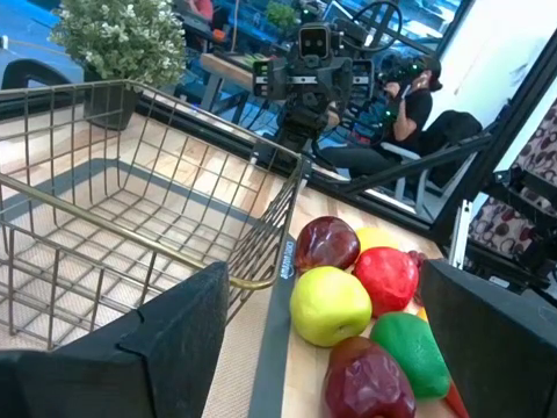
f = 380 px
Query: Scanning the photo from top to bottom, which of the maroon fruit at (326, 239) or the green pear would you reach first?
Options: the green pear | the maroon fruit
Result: the maroon fruit
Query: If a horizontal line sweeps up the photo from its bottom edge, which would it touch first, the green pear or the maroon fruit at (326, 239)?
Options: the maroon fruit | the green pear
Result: the green pear
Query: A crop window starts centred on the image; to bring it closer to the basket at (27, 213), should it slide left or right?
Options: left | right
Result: left
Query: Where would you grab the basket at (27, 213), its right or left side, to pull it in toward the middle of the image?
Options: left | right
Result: right
